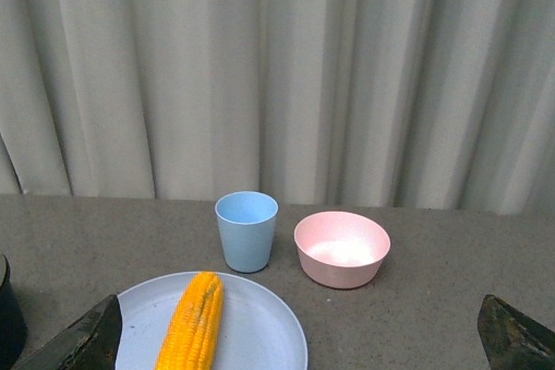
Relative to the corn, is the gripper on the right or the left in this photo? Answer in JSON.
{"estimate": "right"}
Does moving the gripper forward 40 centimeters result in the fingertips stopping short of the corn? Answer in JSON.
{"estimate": false}
